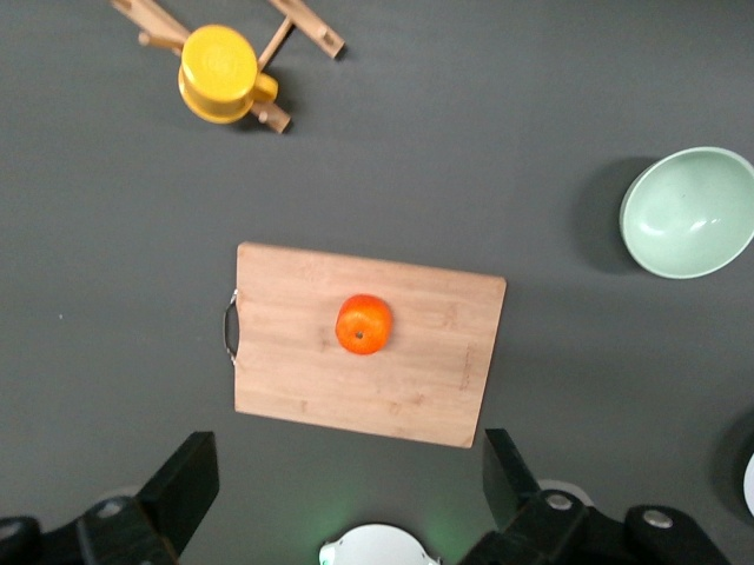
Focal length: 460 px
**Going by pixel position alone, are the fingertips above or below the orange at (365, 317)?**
below

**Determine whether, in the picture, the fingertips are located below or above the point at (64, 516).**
above

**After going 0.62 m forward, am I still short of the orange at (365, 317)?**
no

